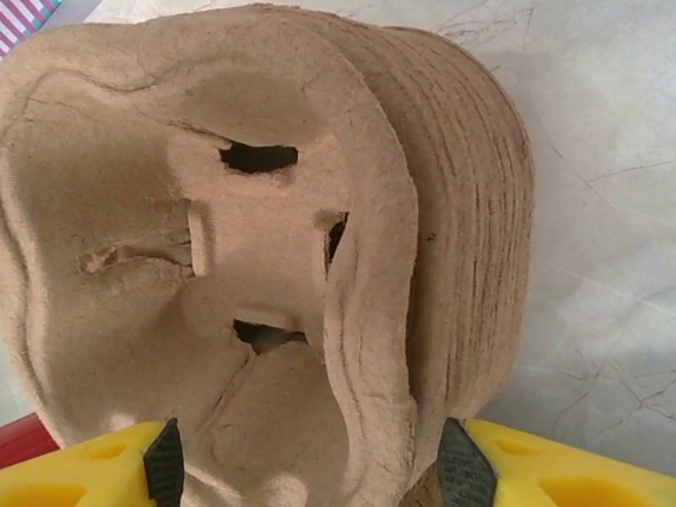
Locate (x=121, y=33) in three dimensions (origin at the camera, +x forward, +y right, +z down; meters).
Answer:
(0.088, -0.037, -0.037)

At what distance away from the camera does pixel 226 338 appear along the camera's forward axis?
147 millimetres

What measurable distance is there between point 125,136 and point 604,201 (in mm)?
128

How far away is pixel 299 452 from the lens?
11.1cm

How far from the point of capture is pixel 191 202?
14.1cm

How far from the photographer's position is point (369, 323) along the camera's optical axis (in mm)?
77

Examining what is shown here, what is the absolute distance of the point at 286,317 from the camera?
13.9 centimetres

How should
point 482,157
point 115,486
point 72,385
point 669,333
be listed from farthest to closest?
point 669,333
point 72,385
point 482,157
point 115,486

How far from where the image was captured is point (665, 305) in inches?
6.03

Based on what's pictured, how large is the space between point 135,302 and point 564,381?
0.427 feet

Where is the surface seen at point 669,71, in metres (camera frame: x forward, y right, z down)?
(0.141, 0.083, -0.046)

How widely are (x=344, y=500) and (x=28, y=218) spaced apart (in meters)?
0.090

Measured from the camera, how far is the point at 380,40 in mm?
87

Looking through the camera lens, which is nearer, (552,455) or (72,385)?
(552,455)

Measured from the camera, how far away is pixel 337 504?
9.2cm

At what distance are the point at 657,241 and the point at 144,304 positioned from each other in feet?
0.454

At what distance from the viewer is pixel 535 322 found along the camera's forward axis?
0.571 ft

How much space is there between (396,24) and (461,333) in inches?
4.83

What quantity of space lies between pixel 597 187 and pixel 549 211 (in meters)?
0.015

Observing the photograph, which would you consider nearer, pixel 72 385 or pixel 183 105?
pixel 183 105

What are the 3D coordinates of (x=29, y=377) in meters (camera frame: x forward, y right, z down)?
(0.130, -0.076, 0.031)

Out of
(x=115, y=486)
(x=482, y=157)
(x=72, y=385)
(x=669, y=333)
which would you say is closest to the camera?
(x=115, y=486)

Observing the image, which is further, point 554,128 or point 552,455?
point 554,128
